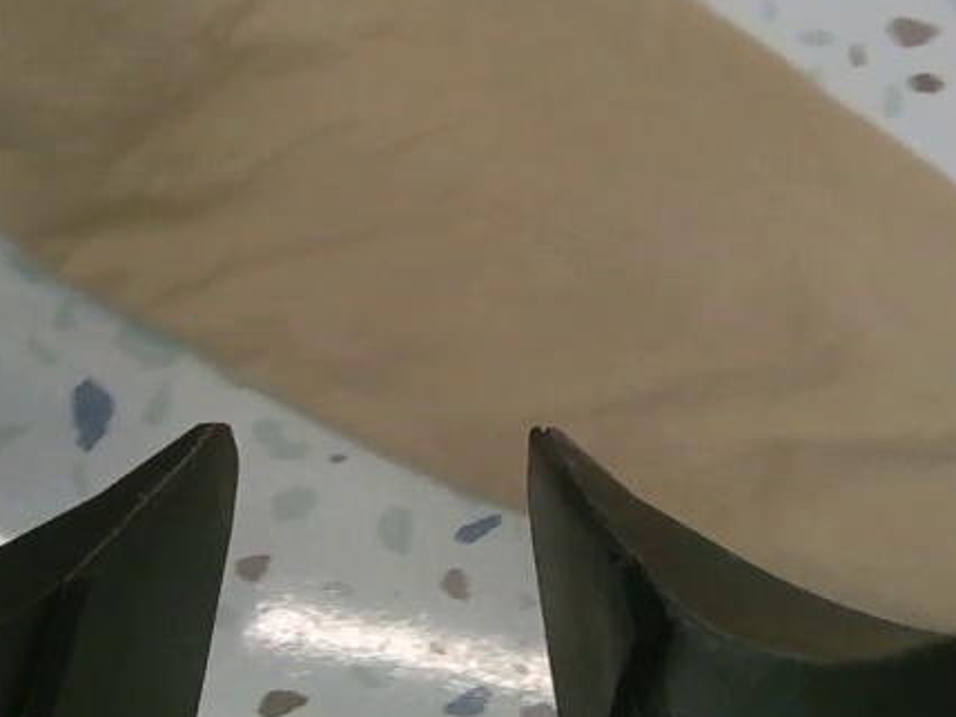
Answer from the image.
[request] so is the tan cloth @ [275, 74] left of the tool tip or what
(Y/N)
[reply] Y
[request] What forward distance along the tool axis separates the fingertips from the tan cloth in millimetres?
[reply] 164 mm
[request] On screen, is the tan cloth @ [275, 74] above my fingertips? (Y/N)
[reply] Y
